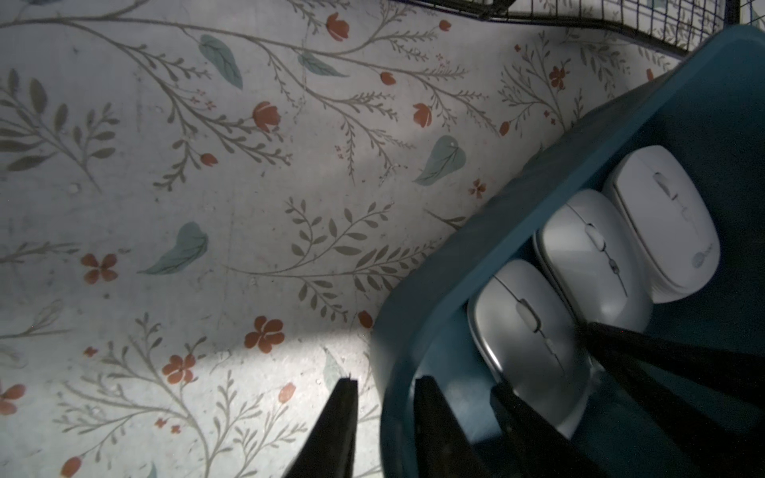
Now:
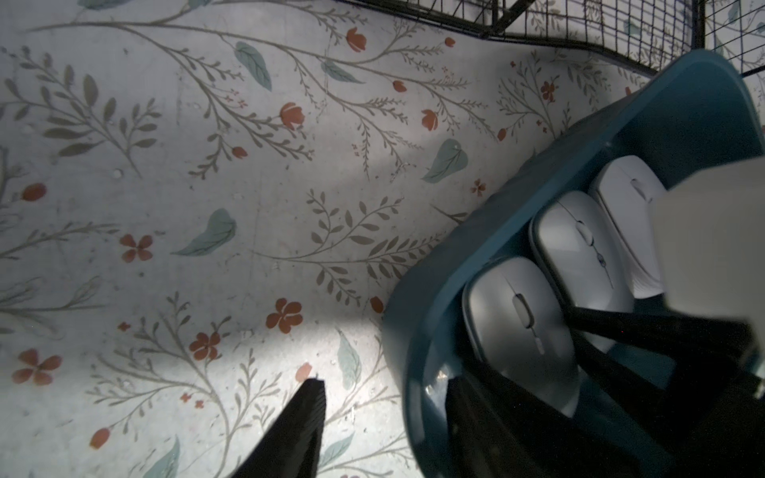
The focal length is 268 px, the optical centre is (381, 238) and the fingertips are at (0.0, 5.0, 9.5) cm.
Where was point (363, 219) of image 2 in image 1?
[349, 228]
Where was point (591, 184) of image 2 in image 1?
[606, 180]
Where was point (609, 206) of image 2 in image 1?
[626, 203]
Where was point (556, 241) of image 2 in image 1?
[563, 248]
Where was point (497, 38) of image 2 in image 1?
[499, 19]
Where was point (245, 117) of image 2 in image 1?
[214, 120]
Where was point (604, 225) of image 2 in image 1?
[619, 226]
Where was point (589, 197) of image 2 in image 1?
[603, 196]
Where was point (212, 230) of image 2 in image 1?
[181, 245]
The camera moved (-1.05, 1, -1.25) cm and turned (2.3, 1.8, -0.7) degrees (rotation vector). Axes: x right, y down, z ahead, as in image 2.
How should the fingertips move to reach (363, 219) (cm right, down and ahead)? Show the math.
Same point in image 1: (349, 228)
Lens distortion: small
Corrected for the turn = (349, 228) rotated by (-2.3, -1.8, 0.7) degrees = (341, 238)
Disparity in x = 341 − 363 = -22 px
Pixels from centre = 341 − 381 = -40 px
Depth = (focal length × move right − pixels from centre × move ahead) ÷ disparity = (268 × (-1.05) − (-40) × (-1.25)) ÷ (-22) = (-281.4 − 50) ÷ (-22) = -331.4 ÷ (-22) = 15.1 cm
Right of the camera = (x − centre x) × depth ÷ focal length = (363 − 381) × 15.1 ÷ 268 = -1.0 cm
Down from the camera = (y − centre y) × depth ÷ focal length = (219 − 238) × 15.1 ÷ 268 = -1.1 cm
Offset = (right, down, depth) − fingertips = (-1.0, -1.1, 15.1) − (0.0, 5.0, 9.5) = (-1.0, -6.1, 5.6) cm
Between the fingers? no
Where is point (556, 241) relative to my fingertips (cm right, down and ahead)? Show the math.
Same point in image 1: (563, 248)
Lens distortion: small, but non-square pixels can throw off triangulation
Depth by eye ≈ 15.4 cm
Right of the camera = (x − centre x) × depth ÷ focal length = (556 − 381) × 15.4 ÷ 268 = 10.1 cm
Down from the camera = (y − centre y) × depth ÷ focal length = (241 − 238) × 15.4 ÷ 268 = 0.2 cm
Offset = (right, down, depth) − fingertips = (10.1, 0.2, 15.4) − (0.0, 5.0, 9.5) = (10.1, -4.8, 5.9) cm
Between the fingers? no
